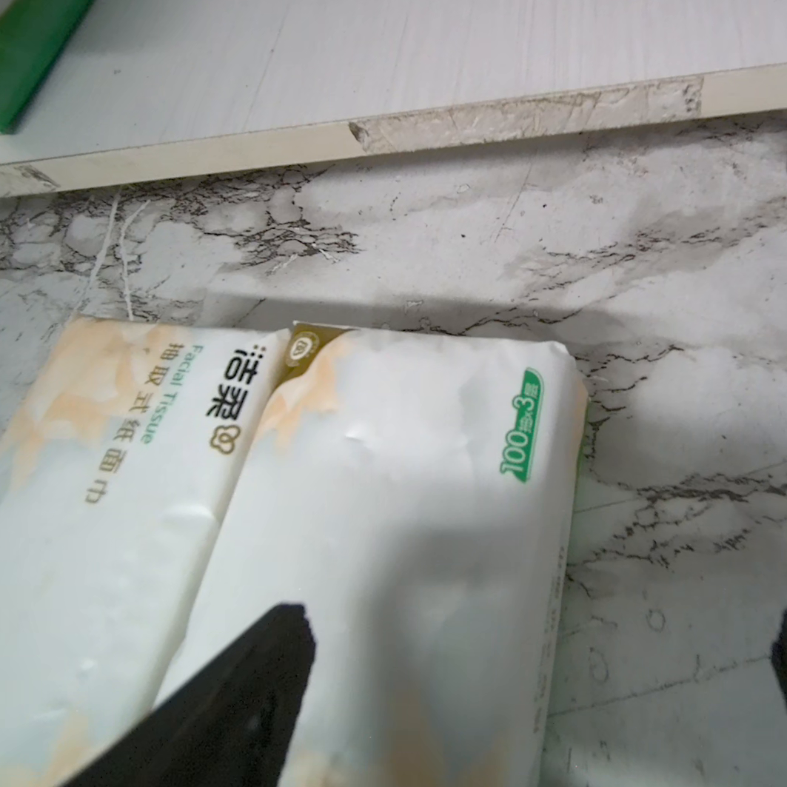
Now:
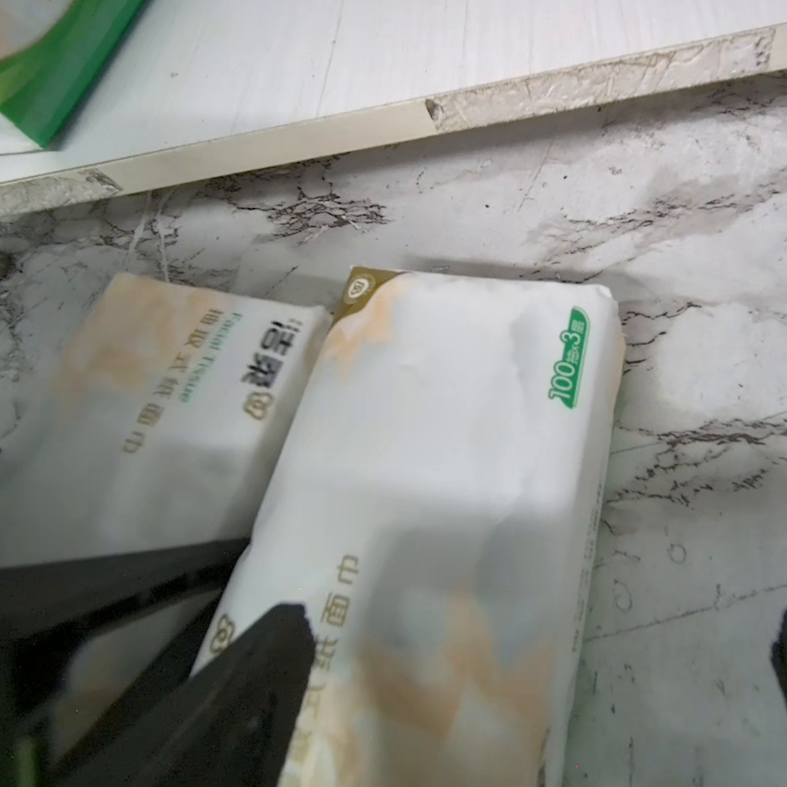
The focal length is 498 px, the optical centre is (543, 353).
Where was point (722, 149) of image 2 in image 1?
[708, 177]
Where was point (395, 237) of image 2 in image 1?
[367, 268]
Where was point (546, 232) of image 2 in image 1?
[524, 265]
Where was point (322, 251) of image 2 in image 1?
[292, 278]
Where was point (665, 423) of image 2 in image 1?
[645, 477]
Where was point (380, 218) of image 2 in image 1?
[352, 247]
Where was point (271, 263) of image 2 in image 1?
[238, 295]
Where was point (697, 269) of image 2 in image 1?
[680, 308]
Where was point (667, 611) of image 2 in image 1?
[644, 683]
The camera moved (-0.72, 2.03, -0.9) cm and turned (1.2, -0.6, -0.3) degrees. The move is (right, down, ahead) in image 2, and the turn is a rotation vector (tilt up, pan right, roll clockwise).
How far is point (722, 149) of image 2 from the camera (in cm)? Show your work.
Same point in image 1: (708, 177)
Lens distortion: small, but non-square pixels can throw off triangulation
Depth ~ 22.5 cm
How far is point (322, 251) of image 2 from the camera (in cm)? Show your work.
Same point in image 1: (292, 278)
Lens distortion: small
Corrected for the turn = (292, 278) rotated by (-1.2, 0.6, 0.3) degrees = (300, 288)
Parallax in y = 288 - 251 = 37 px
Pixels from centre = 288 - 353 = -65 px
Depth = (focal length * move down - pixels from centre * move ahead) / parallax = (498 * 2.03 - (-65) * (-0.9)) / 37 = (1010.94 - 58.5) / 37 = 952.44 / 37 = 25.7 cm
